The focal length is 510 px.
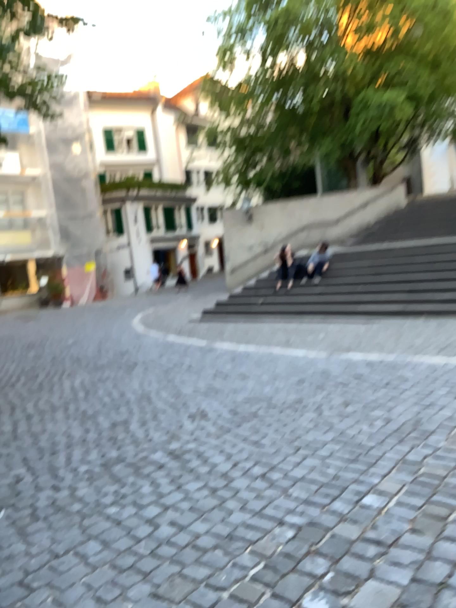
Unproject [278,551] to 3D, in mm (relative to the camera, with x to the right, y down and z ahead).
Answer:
(235, 1171, 2352)

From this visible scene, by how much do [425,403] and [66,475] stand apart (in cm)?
290

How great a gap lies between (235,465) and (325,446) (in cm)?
65

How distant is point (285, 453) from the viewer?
346 centimetres

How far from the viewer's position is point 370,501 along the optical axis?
2729mm

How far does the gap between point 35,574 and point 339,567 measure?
1.40m

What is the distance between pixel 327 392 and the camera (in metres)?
4.91

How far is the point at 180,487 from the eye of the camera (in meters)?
3.13

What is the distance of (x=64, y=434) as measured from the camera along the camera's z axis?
4480 mm

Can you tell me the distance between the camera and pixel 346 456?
333 centimetres

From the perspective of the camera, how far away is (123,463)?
3643 millimetres

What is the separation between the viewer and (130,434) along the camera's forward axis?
4258mm

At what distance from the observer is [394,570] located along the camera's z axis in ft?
6.99

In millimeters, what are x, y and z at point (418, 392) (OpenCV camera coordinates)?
(1743, 863, 4648)

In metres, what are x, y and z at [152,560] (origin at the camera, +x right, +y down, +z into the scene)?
(-0.35, 1.24, 2.39)

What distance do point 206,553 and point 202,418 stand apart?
210cm
